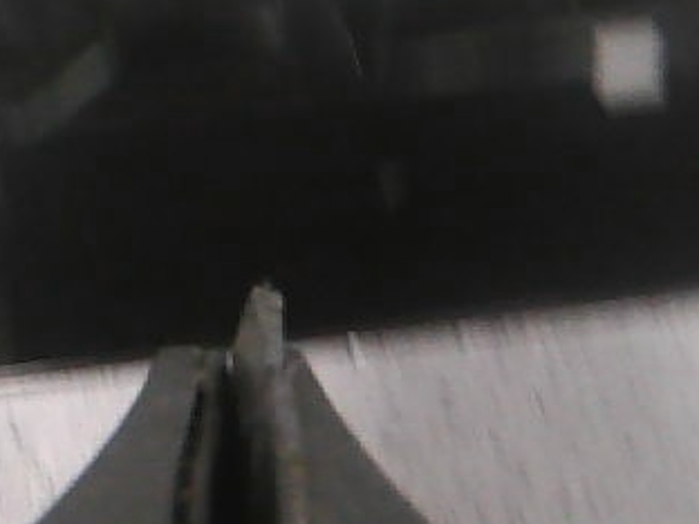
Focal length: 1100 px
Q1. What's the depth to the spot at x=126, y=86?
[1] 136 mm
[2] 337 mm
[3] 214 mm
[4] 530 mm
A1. [2]

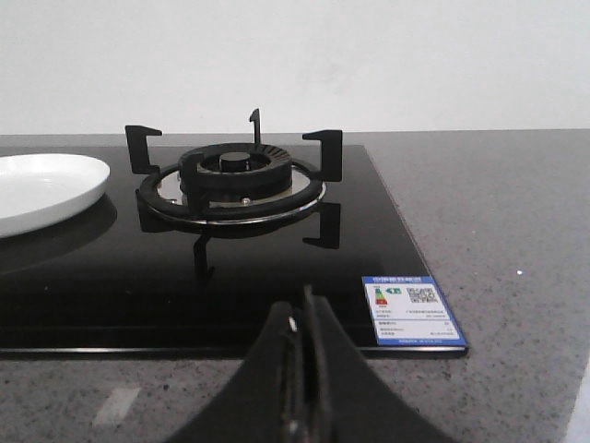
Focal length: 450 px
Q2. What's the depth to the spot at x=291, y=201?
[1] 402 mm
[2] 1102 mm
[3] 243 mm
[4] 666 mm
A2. [1]

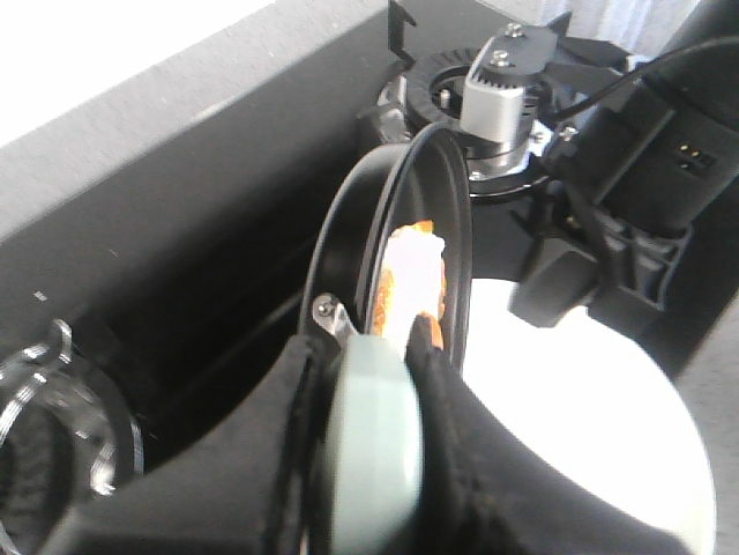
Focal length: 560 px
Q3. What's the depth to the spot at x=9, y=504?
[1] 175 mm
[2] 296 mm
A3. [2]

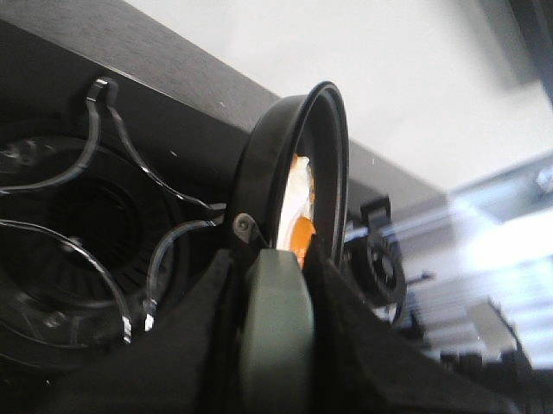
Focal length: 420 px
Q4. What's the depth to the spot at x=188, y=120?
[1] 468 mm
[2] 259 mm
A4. [1]

